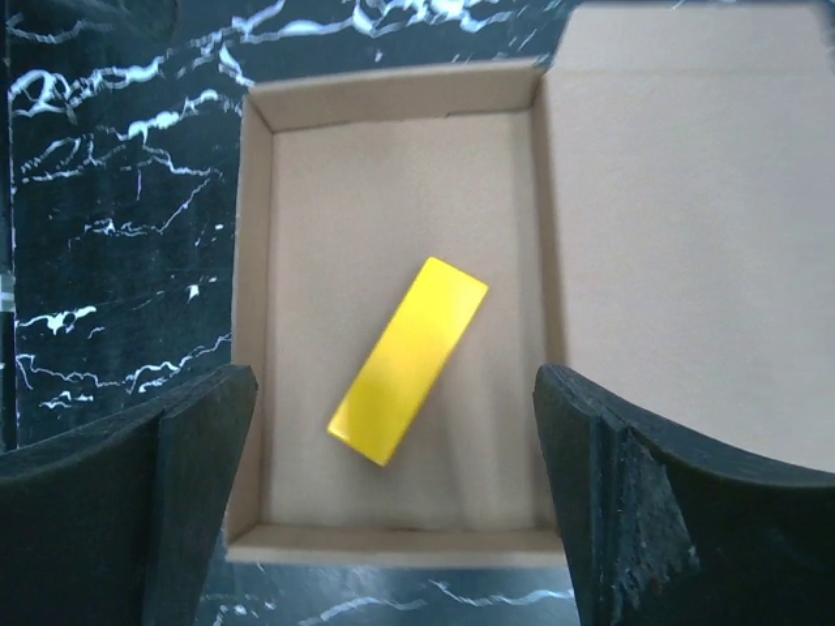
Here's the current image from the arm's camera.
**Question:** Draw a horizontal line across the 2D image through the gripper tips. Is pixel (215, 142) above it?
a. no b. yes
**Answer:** b

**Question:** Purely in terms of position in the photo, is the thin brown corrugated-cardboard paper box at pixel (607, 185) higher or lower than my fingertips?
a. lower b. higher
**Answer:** b

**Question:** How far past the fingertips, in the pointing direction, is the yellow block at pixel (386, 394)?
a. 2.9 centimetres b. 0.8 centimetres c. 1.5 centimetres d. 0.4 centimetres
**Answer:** a

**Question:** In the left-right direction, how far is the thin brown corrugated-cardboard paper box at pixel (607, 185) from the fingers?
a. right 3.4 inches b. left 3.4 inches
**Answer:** a

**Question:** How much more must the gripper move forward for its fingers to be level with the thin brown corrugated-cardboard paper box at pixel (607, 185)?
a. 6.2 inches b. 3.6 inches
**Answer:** b

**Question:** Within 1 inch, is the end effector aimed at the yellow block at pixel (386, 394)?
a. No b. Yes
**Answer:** a

